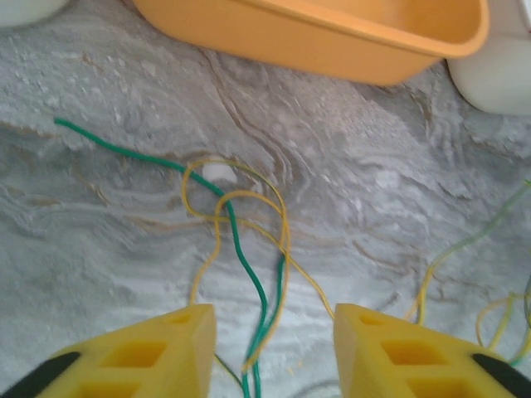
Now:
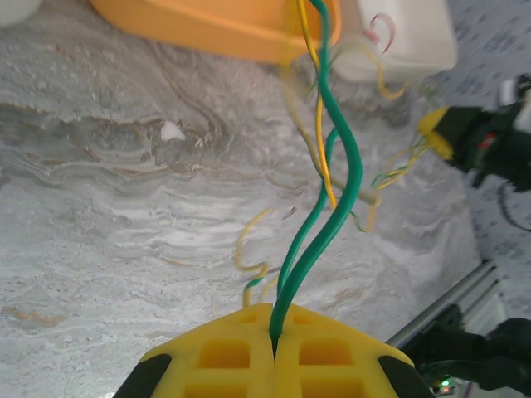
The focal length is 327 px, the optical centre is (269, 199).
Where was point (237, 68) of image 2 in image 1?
[325, 90]
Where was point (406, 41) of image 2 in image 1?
out of view
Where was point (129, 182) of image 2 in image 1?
[143, 237]
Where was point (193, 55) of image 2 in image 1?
[264, 71]
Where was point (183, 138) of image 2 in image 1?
[234, 179]
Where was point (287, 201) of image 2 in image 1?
[384, 284]
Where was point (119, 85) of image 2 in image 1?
[156, 105]
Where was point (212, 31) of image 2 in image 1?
[284, 27]
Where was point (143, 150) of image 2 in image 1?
[173, 193]
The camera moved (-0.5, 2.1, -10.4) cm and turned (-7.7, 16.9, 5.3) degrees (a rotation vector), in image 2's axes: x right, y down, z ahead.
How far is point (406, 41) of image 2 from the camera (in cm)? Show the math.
Same point in image 1: out of view, so can't triangulate
Depth by eye ≈ 56.1 cm
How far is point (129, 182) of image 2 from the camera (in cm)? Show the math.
Same point in image 1: (143, 237)
Lens distortion: small
Corrected for the turn = (143, 237) rotated by (7.7, -16.9, -5.3) degrees = (19, 214)
Disparity in x = 19 - 129 = -110 px
Pixels from centre = 19 - 269 = -250 px
Depth = (focal length * move right - pixels from centre * move ahead) / disparity = (327 * (-0.5) - (-250) * (-10.4)) / (-110) = (-163.5 - 2600) / (-110) = -2763.5 / (-110) = 25.1 cm
